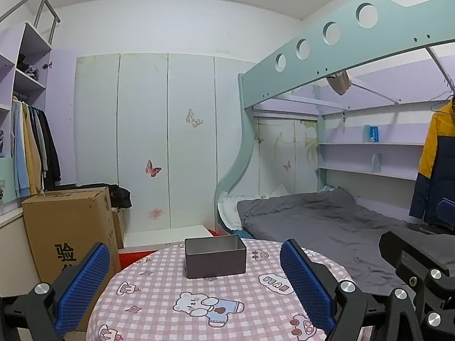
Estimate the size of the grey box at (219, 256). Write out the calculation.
True size ~ 13.8 cm
Edge pixels: (185, 259), (246, 254)
Size in the image = sqrt((246 - 185)**2 + (259 - 254)**2) = 61 px
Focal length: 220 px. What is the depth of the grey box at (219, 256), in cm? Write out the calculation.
Depth = focal length * true size / size in the image = 220 * 13.8 / 61 = 49.8 cm
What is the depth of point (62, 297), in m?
0.064
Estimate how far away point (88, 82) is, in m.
1.454
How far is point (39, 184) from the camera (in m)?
1.069
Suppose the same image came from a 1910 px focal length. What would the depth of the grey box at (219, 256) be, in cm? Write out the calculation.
Depth = focal length * true size / size in the image = 1910 * 13.8 / 61 = 432.1 cm
